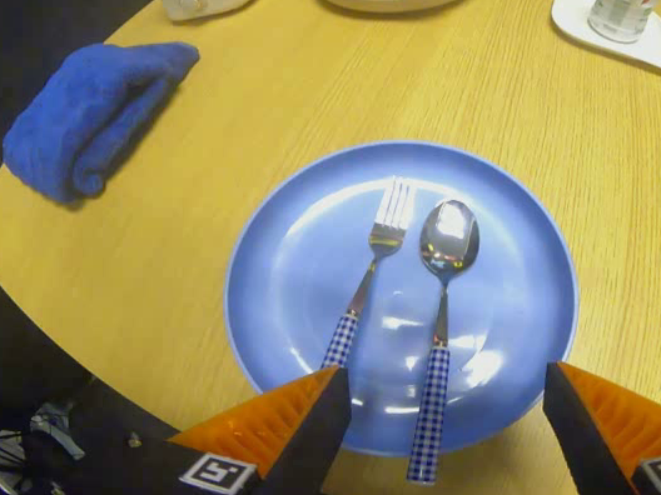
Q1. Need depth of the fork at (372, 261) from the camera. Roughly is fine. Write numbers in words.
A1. Twenty-five centimetres.

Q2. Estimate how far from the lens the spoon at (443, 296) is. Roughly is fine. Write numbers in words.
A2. Twenty-three centimetres.

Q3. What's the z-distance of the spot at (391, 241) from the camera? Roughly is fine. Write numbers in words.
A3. Twenty-six centimetres.

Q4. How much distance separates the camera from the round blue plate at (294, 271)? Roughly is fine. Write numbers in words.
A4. Twenty-six centimetres.

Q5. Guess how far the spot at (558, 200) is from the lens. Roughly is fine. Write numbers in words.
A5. Twenty-five centimetres.

